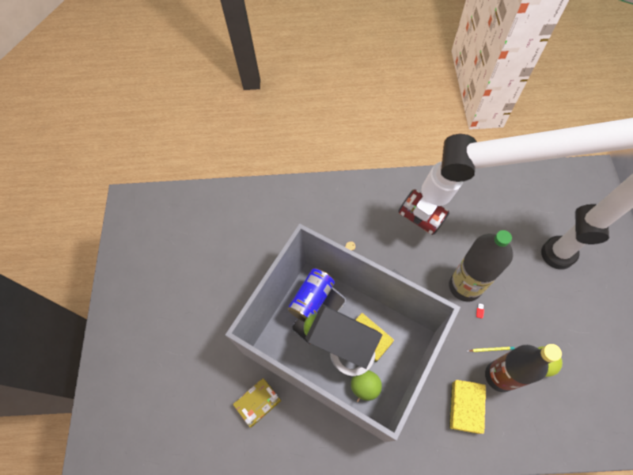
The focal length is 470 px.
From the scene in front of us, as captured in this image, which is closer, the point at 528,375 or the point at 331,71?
the point at 528,375

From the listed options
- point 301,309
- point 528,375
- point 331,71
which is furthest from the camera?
point 331,71

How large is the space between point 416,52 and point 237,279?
5.988 ft

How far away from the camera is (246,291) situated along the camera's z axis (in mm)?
1250

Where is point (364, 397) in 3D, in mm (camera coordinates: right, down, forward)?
(110, 369, 1073)

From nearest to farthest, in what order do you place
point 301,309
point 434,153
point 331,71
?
point 301,309 → point 434,153 → point 331,71

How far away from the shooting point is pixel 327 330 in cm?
100.2

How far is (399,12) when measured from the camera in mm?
2636

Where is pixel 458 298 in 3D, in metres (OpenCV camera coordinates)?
(0.370, 0.160, 1.214)

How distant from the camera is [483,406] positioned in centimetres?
107.0

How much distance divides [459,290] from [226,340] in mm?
606

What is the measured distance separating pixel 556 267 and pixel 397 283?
49.0 centimetres

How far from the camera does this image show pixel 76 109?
2434 mm

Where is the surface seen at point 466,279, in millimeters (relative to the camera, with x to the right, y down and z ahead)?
(356, 100, 1105)

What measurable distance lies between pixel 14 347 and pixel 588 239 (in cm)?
141.4

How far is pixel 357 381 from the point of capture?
107.7 centimetres

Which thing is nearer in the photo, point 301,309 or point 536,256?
point 301,309

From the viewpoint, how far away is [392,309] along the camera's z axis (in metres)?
1.211

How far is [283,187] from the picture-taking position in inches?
54.33

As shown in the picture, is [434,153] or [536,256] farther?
[434,153]

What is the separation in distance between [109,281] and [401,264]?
31.48 inches

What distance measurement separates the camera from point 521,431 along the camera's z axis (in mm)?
1082

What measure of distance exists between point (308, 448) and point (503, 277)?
0.662 m
